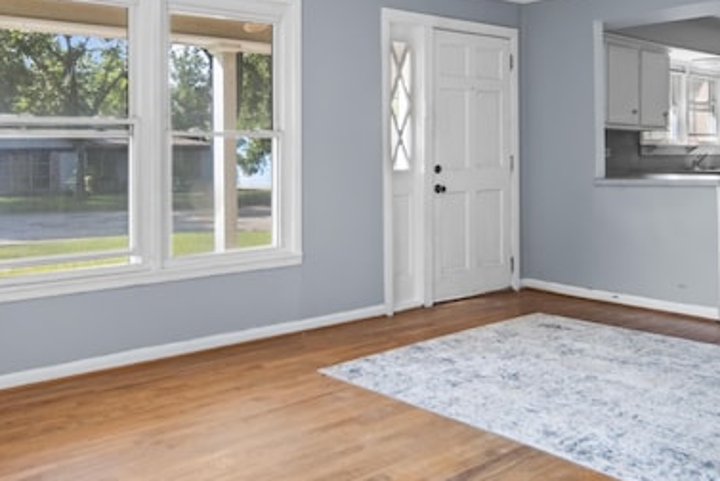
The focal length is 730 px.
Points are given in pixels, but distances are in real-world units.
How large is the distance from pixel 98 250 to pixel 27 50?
3.82 feet

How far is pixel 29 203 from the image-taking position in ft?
12.4

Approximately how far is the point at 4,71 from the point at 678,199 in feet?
15.5

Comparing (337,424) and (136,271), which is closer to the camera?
(337,424)

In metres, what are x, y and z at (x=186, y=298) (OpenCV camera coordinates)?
(-1.07, 0.35, 4.38)

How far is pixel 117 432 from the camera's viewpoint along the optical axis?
3131mm

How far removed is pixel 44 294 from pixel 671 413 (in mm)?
3146

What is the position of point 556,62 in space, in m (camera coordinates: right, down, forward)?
(1.68, -1.54, 6.36)

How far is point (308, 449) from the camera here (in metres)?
2.99

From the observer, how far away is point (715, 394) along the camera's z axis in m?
3.74

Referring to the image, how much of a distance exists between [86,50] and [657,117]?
565 cm

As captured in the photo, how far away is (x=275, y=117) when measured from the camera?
4831mm

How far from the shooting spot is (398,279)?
19.0ft

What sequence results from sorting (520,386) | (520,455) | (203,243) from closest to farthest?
(520,455) → (520,386) → (203,243)

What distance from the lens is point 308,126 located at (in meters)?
4.96

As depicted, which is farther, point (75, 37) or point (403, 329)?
point (403, 329)

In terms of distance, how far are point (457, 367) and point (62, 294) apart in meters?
2.22

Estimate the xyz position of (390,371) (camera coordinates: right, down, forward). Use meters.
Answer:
(0.16, 0.72, 4.08)

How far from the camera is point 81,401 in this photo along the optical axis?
351 centimetres

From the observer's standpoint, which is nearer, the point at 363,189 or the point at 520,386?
the point at 520,386

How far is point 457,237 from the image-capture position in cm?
616

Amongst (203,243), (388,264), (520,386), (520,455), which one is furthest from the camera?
(388,264)

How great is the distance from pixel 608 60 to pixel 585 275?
201cm
